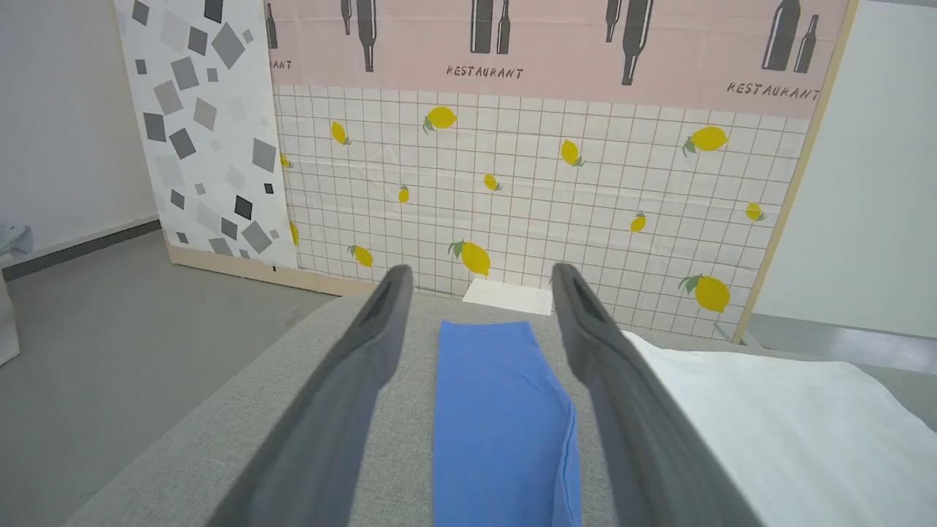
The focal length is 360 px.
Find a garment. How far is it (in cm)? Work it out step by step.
Position in the image: (506, 447)
Edges: (434, 424), (576, 424)
Span in pixels = 576 - 434 = 142 px
Physical span ≈ 11.3 cm
Distance from the camera = focal length × physical span / span in pixels = 360 × 11.3 / 142 = 28.6 cm
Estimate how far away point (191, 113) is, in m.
1.06
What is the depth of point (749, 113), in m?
0.73
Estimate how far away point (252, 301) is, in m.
1.17
